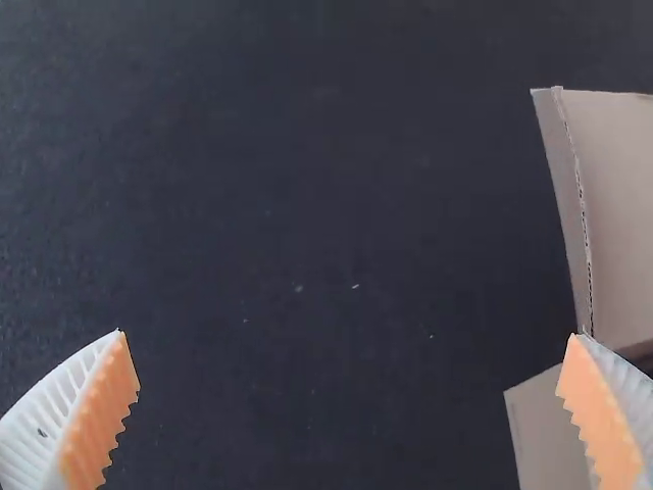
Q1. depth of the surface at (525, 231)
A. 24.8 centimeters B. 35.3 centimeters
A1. B

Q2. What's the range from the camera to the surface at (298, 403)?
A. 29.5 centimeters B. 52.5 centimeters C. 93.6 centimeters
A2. A

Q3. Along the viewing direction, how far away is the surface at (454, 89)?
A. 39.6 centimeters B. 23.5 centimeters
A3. A

